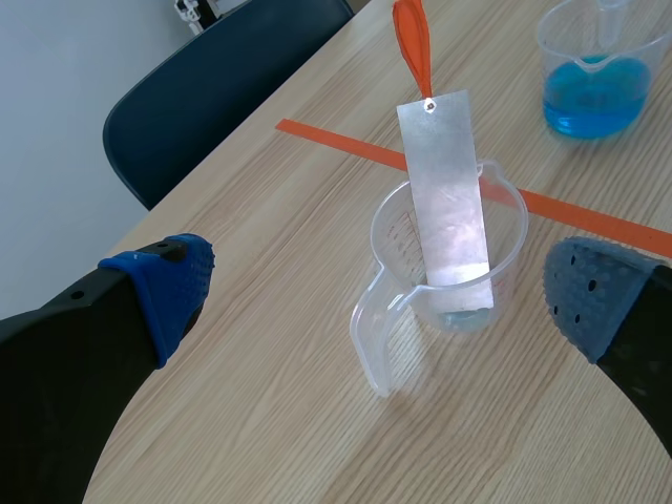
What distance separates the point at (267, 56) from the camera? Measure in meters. Looks like 0.63m.
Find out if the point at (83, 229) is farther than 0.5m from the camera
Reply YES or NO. YES
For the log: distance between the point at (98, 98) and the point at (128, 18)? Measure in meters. Roughly 0.36m in a straight line.
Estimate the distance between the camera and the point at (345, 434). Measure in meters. Roughly 0.28m from the viewpoint.
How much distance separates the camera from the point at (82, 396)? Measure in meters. 0.07m or so.
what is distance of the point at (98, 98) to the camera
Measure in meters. It's roughly 1.19m from the lens.
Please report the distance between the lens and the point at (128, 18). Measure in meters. Somewhere near 1.34m.
